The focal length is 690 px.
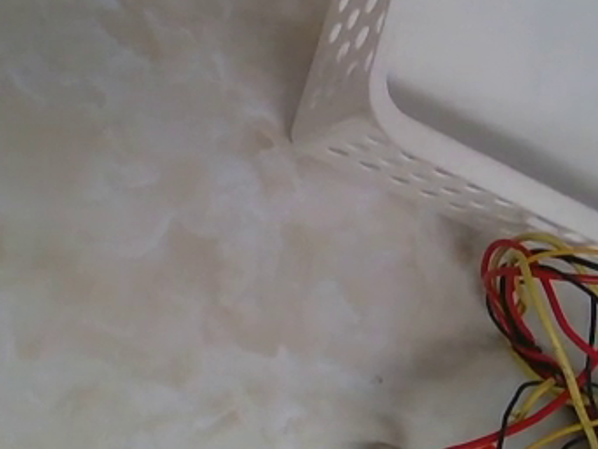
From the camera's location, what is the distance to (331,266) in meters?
0.287

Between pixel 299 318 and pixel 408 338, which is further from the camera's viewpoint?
pixel 408 338

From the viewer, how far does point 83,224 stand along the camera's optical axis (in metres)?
0.245

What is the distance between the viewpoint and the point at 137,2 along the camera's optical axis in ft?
0.857

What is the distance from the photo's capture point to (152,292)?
0.254 meters

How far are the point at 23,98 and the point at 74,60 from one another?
2.4 cm

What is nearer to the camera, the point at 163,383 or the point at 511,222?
the point at 163,383

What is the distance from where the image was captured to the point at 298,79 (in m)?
0.289

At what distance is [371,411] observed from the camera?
28.8 centimetres

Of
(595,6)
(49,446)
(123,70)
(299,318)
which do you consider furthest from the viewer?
(595,6)

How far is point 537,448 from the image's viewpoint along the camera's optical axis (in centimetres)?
32.3

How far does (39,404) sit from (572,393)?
0.210 metres

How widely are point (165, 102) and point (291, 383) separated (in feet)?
0.395

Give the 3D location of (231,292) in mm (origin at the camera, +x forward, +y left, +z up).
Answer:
(267, 26, -26)

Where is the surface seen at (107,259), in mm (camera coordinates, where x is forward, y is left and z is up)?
(248, 69, -13)

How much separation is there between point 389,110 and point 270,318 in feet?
0.342

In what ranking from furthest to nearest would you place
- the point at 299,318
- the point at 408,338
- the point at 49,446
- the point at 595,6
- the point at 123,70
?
the point at 595,6, the point at 408,338, the point at 299,318, the point at 123,70, the point at 49,446

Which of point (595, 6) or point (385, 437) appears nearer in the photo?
point (385, 437)

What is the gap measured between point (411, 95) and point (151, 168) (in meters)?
0.125

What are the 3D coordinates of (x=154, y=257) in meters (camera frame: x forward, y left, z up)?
(0.255, 0.054, -0.012)

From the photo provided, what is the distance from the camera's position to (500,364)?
1.046ft

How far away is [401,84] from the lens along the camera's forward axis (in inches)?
12.14

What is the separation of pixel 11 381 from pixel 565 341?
0.817ft
